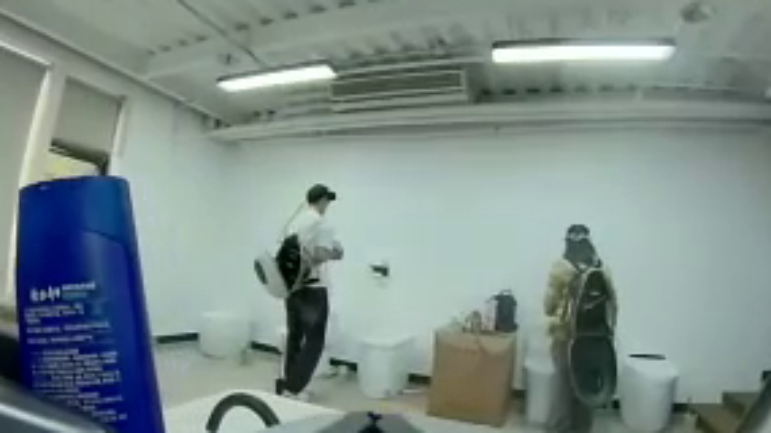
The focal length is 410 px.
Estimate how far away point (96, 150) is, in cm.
355.4
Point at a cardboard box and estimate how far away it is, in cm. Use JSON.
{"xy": [474, 366], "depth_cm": 280.3}
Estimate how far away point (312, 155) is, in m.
4.522
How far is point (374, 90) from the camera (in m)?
3.506
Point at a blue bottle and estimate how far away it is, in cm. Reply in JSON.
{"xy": [77, 255], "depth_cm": 13.7}
